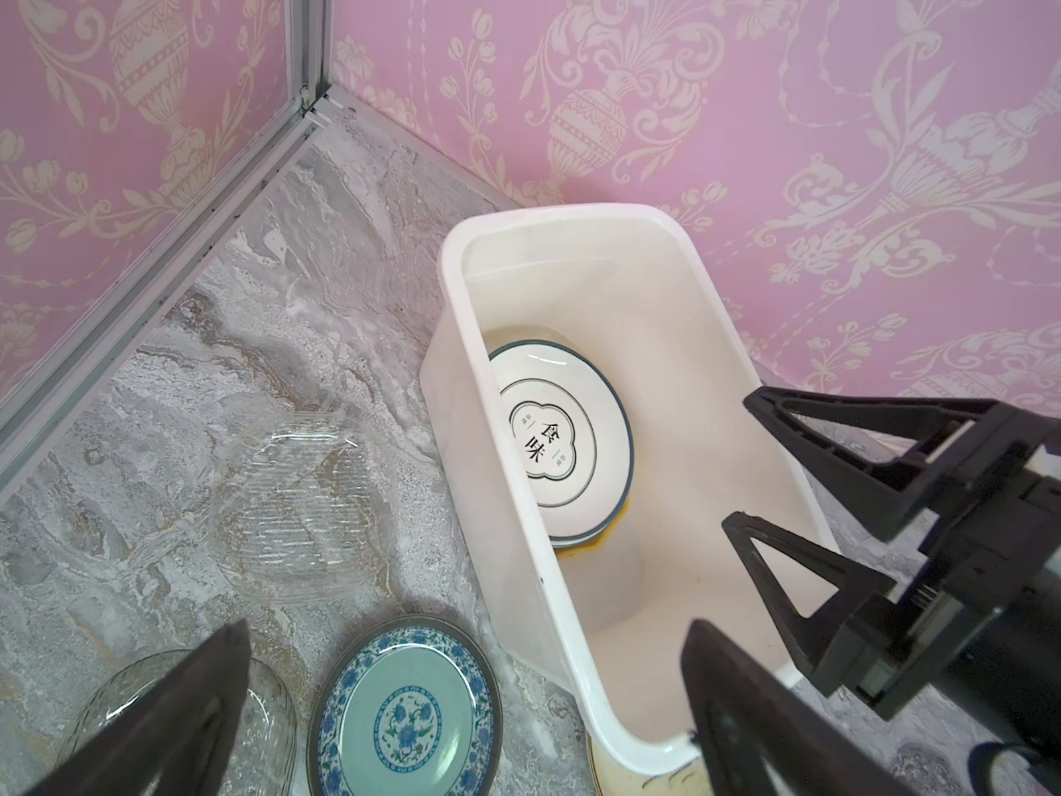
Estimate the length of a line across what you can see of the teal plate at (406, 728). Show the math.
True size ~ 14.6 cm
Edges: (316, 705), (499, 705)
Size in pixels = 499 - 316 = 183 px
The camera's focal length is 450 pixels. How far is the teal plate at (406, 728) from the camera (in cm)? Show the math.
Depth = focal length * true size / size in pixels = 450 * 14.6 / 183 = 35.9 cm
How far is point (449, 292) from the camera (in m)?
0.287
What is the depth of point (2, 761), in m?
0.282
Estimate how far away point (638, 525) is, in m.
0.471
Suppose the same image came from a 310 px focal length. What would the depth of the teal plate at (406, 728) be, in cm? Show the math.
Depth = focal length * true size / size in pixels = 310 * 14.6 / 183 = 24.7 cm
